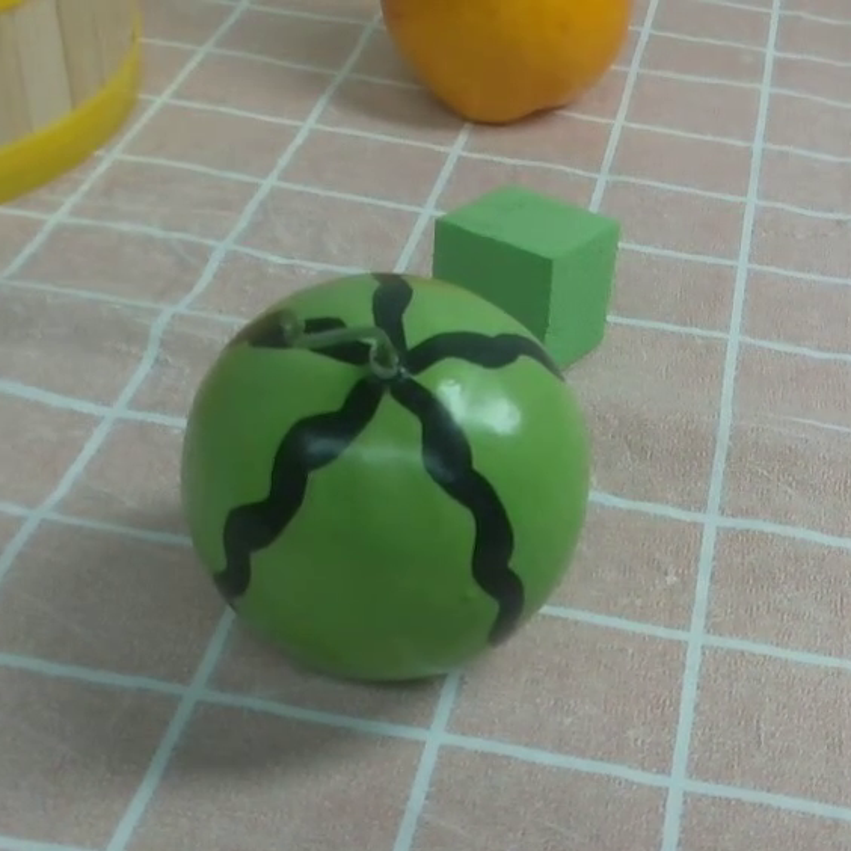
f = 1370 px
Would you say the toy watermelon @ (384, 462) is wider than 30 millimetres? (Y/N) Y
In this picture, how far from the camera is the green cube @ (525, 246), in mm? About 330 millimetres
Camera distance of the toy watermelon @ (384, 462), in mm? About 225 millimetres
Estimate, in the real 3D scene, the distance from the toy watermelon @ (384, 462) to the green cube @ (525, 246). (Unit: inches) About 4.8 inches
